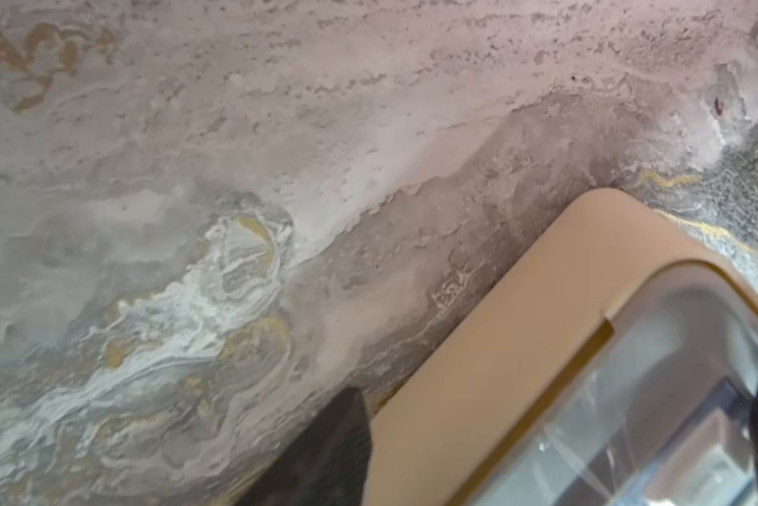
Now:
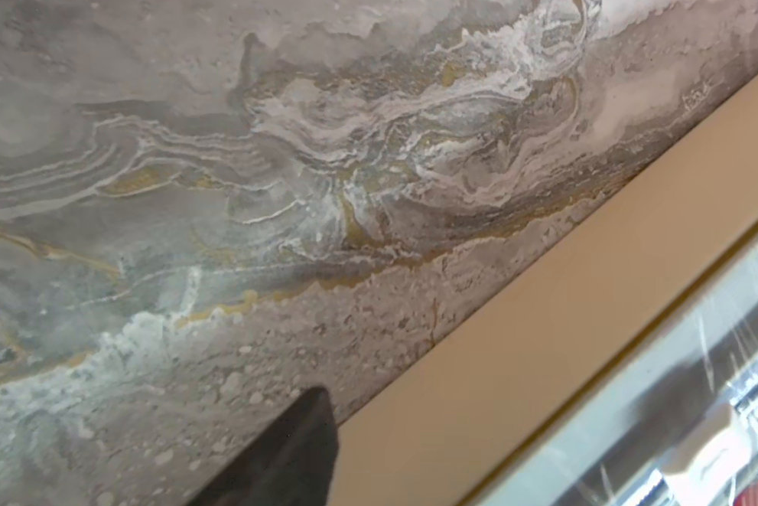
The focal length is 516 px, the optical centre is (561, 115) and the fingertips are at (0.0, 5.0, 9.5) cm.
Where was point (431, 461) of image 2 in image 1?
out of view
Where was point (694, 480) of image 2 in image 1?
out of view
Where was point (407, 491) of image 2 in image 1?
out of view
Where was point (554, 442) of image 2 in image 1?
out of view
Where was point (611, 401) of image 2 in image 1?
out of view
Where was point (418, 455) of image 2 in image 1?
out of view
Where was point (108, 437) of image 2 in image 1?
out of view
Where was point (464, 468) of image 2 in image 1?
out of view
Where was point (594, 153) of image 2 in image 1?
[327, 388]
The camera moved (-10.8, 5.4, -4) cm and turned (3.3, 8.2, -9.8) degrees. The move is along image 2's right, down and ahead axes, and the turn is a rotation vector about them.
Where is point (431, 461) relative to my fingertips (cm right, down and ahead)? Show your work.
In image 1: out of view, so can't triangulate
Depth by eye ~ 11.7 cm
Right of the camera ~ -3.0 cm
Down from the camera ~ 7.4 cm
From the fingertips = (right, down, depth) - fingertips = (-3.0, 7.4, 11.7) - (0.0, 5.0, 9.5) = (-3.0, 2.4, 2.2) cm
Between the fingers? no
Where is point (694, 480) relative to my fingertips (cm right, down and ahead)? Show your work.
In image 1: out of view, so can't triangulate
Depth by eye ~ 11.2 cm
Right of the camera ~ 2.9 cm
Down from the camera ~ 7.4 cm
From the fingertips = (right, down, depth) - fingertips = (2.9, 7.4, 11.2) - (0.0, 5.0, 9.5) = (2.9, 2.4, 1.7) cm
Between the fingers? no
